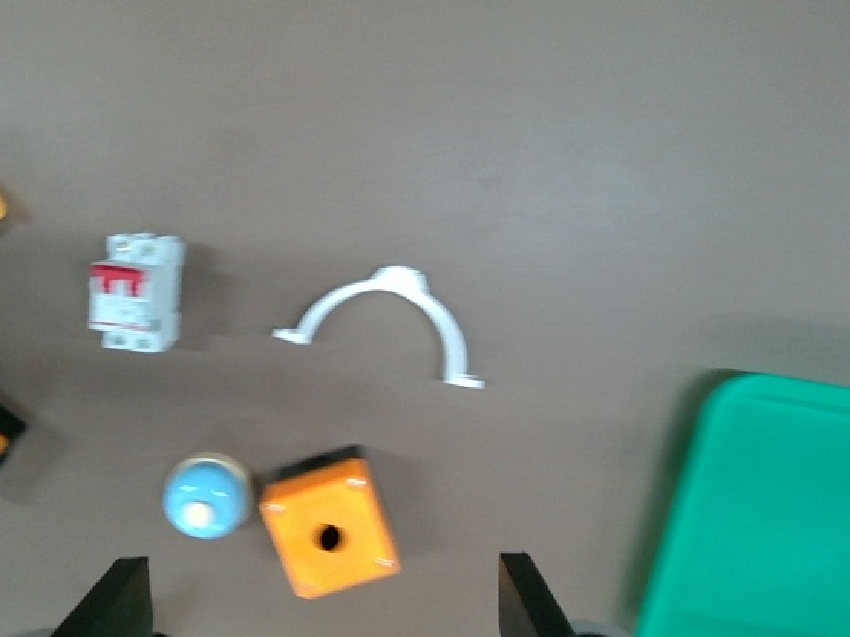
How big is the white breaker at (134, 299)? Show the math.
Physical size ≈ 7.8 cm
Opposite edges: (130, 349), (140, 233)
Size in the image = sqrt((140 - 130)^2 + (349 - 233)^2) = 116 px
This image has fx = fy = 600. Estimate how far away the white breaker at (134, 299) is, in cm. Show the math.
Depth = focal length * physical size / size in the image = 600 * 7.8 / 116 = 40.3 cm
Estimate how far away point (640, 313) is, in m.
0.445
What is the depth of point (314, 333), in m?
0.447
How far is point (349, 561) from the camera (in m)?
0.416
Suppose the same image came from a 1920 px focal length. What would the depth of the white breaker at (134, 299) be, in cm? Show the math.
Depth = focal length * physical size / size in the image = 1920 * 7.8 / 116 = 129.1 cm
